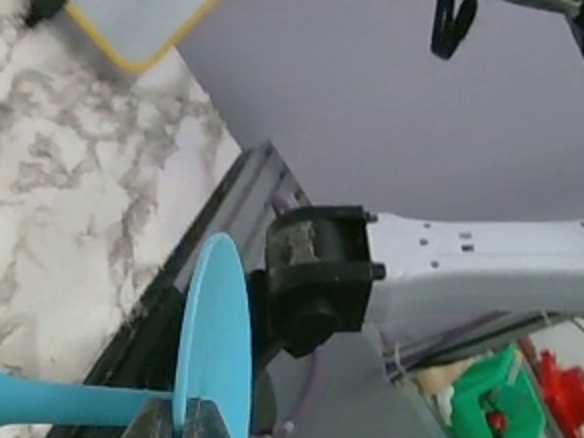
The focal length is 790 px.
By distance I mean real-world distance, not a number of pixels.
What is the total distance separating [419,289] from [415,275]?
1.1 cm

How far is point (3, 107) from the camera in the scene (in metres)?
0.516

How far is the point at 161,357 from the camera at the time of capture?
0.545 metres

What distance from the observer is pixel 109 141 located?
611 millimetres

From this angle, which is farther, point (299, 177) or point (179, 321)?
point (299, 177)

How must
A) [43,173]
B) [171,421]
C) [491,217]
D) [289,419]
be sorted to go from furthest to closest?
1. [491,217]
2. [289,419]
3. [43,173]
4. [171,421]

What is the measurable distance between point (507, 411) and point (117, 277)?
2.419ft

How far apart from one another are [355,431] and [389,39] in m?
0.384

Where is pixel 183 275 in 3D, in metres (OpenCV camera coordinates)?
(-0.087, 0.045, 0.621)

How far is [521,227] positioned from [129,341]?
27.8cm

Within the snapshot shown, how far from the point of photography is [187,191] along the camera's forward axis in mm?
685

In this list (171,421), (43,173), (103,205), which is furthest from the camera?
(103,205)

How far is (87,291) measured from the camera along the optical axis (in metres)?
0.510

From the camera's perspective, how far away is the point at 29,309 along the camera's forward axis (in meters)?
0.455

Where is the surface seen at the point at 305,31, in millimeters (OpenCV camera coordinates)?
(11, -182, 803)

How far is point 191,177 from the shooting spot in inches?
27.68

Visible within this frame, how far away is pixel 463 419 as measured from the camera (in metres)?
1.001

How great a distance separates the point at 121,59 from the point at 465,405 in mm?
634

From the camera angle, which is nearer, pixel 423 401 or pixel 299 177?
pixel 299 177

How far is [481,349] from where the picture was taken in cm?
88.2

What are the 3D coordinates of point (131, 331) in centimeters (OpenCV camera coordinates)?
(-11.2, 7.8, 53.2)

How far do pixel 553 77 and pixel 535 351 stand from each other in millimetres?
905

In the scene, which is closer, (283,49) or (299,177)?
(283,49)
